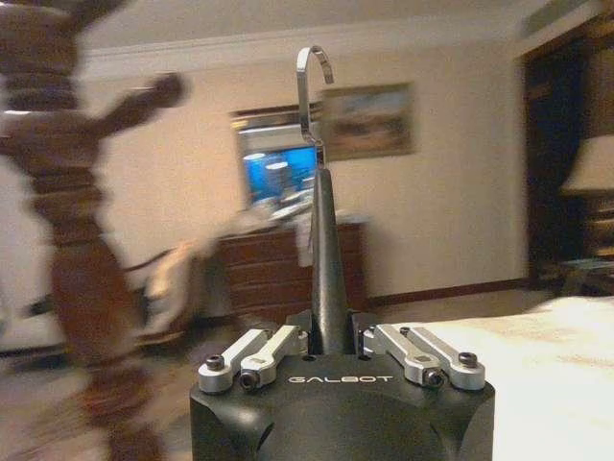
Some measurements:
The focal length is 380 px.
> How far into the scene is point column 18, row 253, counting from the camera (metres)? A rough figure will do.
3.4
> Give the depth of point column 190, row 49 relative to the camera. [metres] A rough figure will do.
3.2
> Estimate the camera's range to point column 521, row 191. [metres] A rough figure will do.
3.5
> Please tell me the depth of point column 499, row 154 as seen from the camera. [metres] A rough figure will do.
3.4
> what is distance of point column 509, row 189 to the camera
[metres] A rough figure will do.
3.5
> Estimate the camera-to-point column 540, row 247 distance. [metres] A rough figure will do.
3.4
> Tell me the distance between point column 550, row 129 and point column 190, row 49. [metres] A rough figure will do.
3.2
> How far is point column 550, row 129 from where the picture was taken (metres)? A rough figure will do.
3.2
